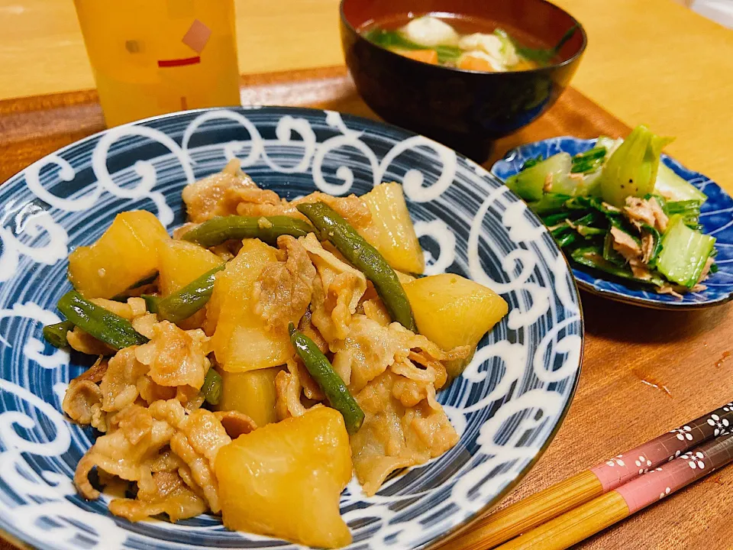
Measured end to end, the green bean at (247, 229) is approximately 4.6 centimeters.
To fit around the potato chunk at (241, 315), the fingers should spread 2.9 centimeters.
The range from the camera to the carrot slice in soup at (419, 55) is 37.6 centimeters.
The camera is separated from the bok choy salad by 32.5 centimeters.
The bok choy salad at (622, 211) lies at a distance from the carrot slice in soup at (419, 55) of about 12.7 centimeters.
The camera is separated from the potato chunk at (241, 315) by 24.7 centimeters.
